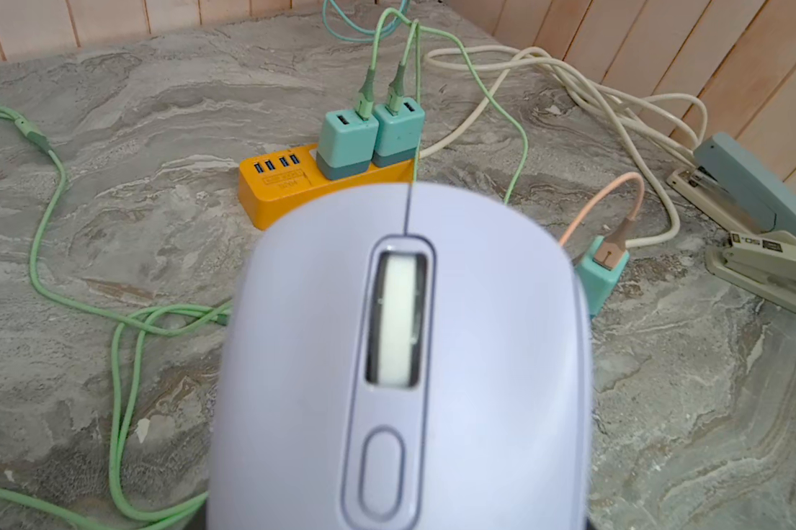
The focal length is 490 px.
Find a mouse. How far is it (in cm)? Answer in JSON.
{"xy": [403, 448], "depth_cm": 5.9}
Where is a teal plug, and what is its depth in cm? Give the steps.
Location: (349, 133)
Opposite edges: (319, 139), (373, 151)
Size in the image = √((373 - 319)² + (151 - 139)²) = 55 px
Actual size ≈ 4.2 cm
Depth = focal length · actual size / size in the image = 490 · 4.2 / 55 = 37.4 cm
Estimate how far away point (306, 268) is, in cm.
7.1
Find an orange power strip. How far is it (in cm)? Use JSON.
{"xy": [282, 181], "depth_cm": 37.4}
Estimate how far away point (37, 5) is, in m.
0.466
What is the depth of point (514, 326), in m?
0.066
